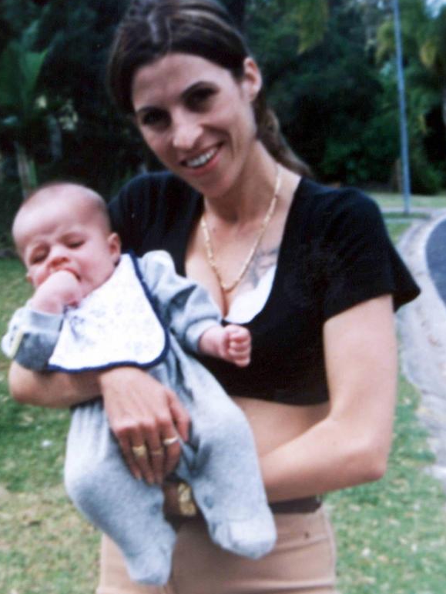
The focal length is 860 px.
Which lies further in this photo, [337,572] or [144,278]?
[337,572]

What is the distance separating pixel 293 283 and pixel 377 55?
1354 inches

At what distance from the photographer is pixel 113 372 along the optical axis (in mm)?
1560

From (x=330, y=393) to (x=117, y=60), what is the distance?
77 centimetres

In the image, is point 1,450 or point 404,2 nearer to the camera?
point 1,450

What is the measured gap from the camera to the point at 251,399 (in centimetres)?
164

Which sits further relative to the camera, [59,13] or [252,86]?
[59,13]

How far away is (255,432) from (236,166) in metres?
0.53

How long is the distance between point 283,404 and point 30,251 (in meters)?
0.62

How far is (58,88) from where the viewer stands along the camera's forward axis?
1558 centimetres

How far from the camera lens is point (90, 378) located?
1.57 meters

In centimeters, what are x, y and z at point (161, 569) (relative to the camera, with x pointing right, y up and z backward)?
(-11, -48, -150)

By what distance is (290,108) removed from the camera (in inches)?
1218

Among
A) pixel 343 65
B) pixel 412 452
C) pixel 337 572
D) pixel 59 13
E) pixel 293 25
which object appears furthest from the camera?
pixel 343 65

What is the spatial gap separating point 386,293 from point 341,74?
3088 centimetres

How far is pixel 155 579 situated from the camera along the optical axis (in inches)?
59.2

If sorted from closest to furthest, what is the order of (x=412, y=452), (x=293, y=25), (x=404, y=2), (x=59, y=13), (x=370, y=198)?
(x=370, y=198), (x=412, y=452), (x=59, y=13), (x=293, y=25), (x=404, y=2)

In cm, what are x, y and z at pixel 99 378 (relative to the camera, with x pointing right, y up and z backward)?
(-22, -15, -157)

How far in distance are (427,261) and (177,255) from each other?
464 inches

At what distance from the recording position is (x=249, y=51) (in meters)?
1.83

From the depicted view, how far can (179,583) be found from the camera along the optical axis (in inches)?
63.2

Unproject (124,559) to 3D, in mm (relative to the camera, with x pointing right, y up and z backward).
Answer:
(-182, -486, -1586)

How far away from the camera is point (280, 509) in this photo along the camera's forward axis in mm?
1620
